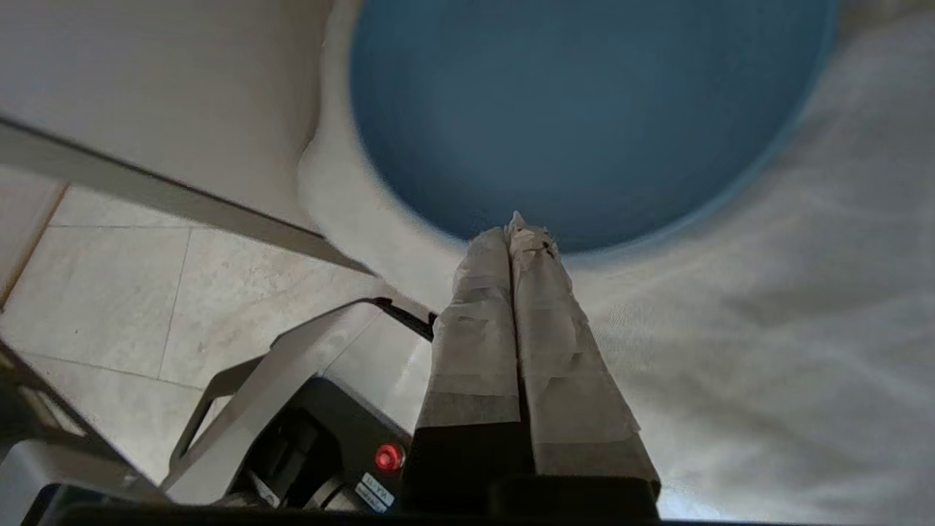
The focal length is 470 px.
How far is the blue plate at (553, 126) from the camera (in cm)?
19.1
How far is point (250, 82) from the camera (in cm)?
23.3
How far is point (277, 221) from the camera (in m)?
0.28
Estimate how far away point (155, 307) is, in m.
1.04
